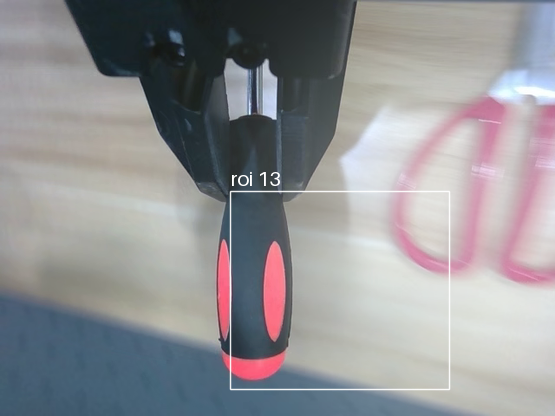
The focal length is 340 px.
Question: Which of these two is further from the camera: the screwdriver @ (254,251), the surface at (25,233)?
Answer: the surface at (25,233)

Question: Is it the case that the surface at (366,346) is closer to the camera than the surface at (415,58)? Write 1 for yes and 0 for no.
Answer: 0

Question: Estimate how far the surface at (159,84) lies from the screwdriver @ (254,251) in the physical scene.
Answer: 6.1 cm

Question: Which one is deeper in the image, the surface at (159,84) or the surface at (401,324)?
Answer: the surface at (401,324)

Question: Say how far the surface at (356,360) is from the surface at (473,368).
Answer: 6.7 cm

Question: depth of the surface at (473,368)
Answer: 19.8 cm

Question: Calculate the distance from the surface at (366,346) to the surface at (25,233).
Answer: 25.7 cm

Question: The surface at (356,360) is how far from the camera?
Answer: 21.7 cm

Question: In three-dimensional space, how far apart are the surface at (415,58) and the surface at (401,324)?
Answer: 14.5 cm

